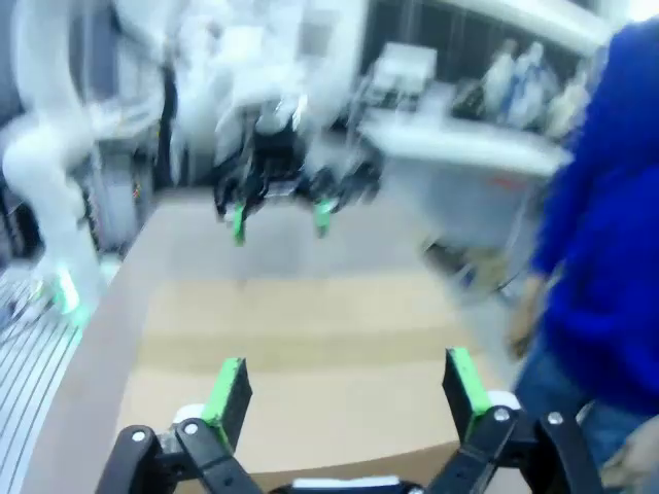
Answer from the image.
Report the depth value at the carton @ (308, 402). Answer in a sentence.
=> The carton @ (308, 402) appears at a camera distance of 29.6 cm.
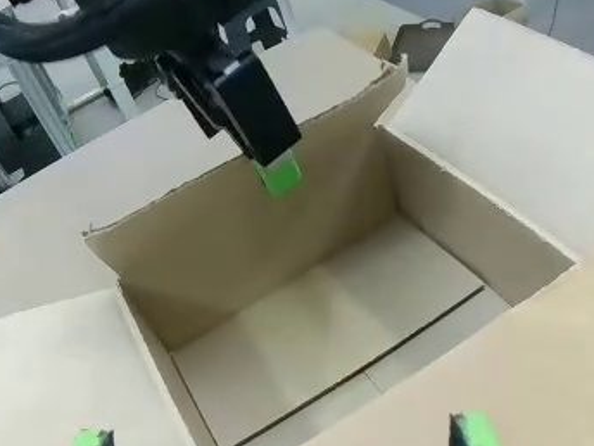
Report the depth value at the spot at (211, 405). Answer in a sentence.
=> The spot at (211, 405) appears at a camera distance of 46.9 cm.
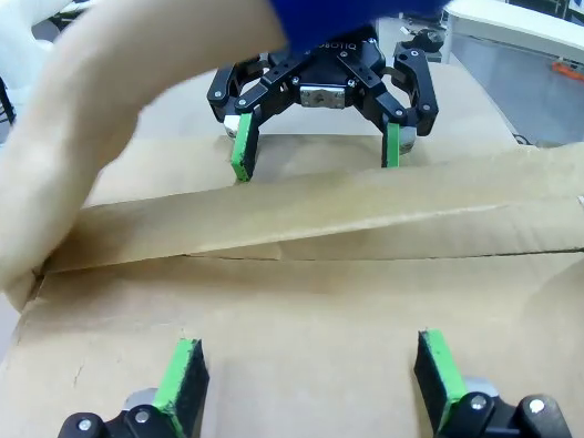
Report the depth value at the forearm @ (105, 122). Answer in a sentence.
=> The forearm @ (105, 122) appears at a camera distance of 14.9 cm.
